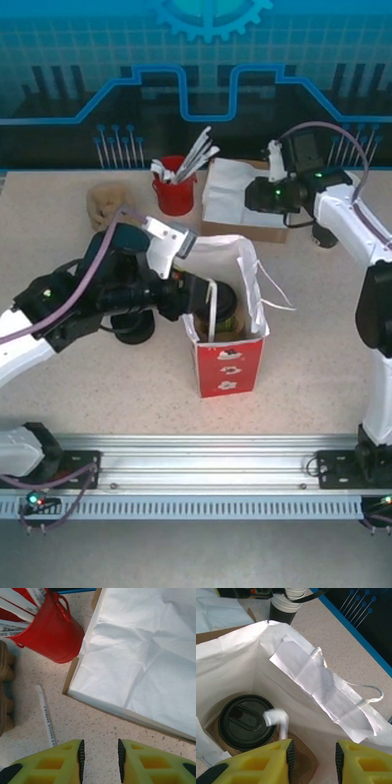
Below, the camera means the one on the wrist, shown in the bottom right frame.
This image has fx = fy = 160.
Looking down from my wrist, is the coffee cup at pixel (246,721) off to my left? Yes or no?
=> yes
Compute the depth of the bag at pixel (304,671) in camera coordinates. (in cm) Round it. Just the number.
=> 20
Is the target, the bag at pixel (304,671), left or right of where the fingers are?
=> left
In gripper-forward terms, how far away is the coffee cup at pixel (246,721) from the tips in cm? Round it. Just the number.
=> 13
